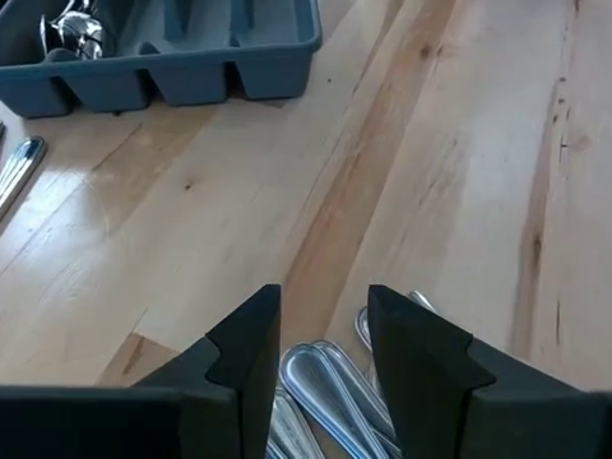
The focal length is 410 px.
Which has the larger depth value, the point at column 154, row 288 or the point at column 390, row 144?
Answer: I'd go with the point at column 390, row 144.
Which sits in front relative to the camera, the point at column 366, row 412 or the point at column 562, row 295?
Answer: That would be the point at column 366, row 412.
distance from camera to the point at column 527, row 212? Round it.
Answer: About 23 centimetres from the camera.
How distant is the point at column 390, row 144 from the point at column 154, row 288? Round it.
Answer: The distance is about 17 centimetres.
